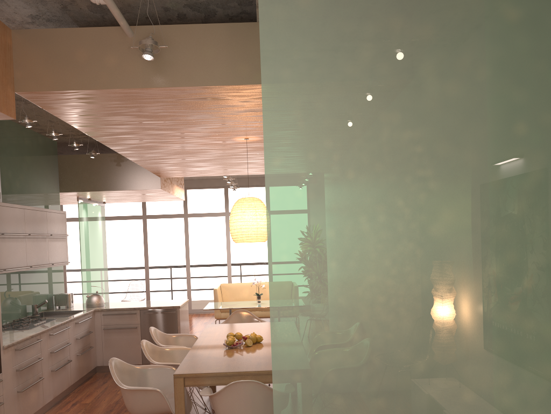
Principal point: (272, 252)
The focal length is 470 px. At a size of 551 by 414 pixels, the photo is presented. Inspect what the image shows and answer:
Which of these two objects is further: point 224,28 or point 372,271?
point 224,28

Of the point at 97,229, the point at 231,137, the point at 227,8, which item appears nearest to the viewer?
the point at 227,8

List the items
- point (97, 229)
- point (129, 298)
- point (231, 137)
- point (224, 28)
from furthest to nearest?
point (129, 298) > point (97, 229) > point (231, 137) > point (224, 28)

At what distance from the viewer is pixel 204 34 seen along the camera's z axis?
308 centimetres

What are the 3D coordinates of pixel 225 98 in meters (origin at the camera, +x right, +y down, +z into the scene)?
(-0.33, -1.09, 3.36)

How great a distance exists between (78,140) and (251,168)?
2783 millimetres

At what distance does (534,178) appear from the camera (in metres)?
2.08

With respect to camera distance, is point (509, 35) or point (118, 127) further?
point (118, 127)

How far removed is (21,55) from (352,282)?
2.61 m

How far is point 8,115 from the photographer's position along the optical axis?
9.81 ft

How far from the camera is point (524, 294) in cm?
209

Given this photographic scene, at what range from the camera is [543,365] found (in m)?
2.10

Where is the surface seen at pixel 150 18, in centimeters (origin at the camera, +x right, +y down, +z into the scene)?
(-87, -168, 341)

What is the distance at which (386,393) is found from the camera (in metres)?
2.09

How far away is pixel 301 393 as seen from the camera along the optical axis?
209cm

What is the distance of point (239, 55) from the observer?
10.1 feet

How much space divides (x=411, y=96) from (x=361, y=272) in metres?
0.79

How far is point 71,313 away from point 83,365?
80 cm

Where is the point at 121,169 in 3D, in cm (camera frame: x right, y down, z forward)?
(-232, -129, 732)

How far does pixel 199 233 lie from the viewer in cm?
1176

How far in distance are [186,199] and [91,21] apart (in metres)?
8.34

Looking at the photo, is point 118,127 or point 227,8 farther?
point 118,127

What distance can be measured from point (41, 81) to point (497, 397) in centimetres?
319
